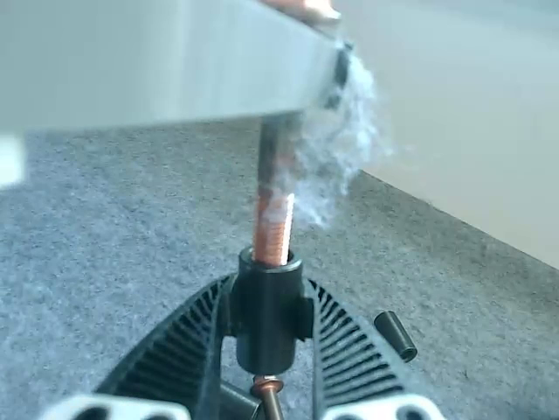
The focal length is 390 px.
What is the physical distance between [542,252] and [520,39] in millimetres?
221

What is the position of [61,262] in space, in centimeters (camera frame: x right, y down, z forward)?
(-17.3, 4.0, 30.0)

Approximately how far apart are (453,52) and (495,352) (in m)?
0.30

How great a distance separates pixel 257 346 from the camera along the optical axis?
0.369ft

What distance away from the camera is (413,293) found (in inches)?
13.56

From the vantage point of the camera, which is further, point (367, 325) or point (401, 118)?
point (401, 118)

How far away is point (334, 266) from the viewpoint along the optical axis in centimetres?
35.5

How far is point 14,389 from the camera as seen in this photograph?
8.50 inches

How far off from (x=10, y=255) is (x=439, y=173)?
1.431ft

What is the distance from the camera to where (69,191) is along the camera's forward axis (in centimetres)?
37.8

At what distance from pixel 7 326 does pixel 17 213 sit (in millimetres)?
129

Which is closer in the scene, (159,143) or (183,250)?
(183,250)

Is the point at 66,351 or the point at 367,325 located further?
the point at 66,351

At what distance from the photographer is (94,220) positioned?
34.7 cm

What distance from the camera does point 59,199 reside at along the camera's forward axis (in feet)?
1.20

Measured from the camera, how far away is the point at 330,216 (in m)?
0.42

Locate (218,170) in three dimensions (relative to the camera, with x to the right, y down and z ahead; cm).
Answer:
(-8.3, -4.7, 46.4)
